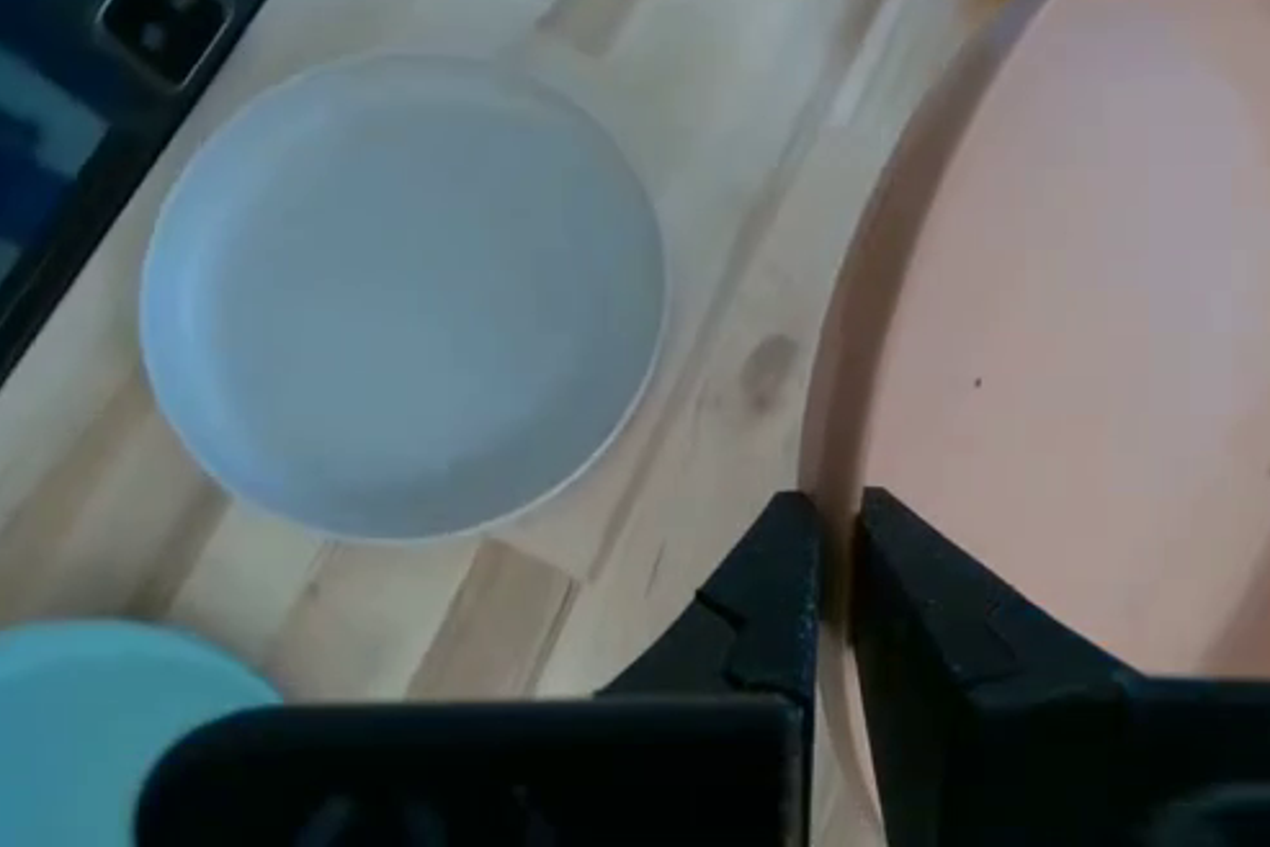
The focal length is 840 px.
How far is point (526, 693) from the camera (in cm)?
29.8
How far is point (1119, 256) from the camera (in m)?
0.14
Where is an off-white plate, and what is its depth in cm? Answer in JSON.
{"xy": [408, 279], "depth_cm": 32.0}
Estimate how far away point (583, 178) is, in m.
0.33
